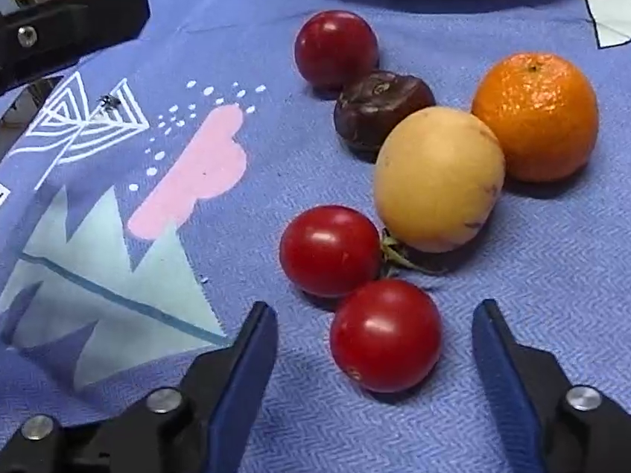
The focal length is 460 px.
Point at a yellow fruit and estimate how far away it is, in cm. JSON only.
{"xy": [439, 179], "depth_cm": 12.9}
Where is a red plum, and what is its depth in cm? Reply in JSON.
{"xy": [335, 50], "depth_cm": 20.3}
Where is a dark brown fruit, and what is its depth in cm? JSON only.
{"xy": [382, 112], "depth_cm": 17.5}
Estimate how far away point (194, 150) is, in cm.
22.2
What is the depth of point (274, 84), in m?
0.241
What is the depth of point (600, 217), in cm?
14.4
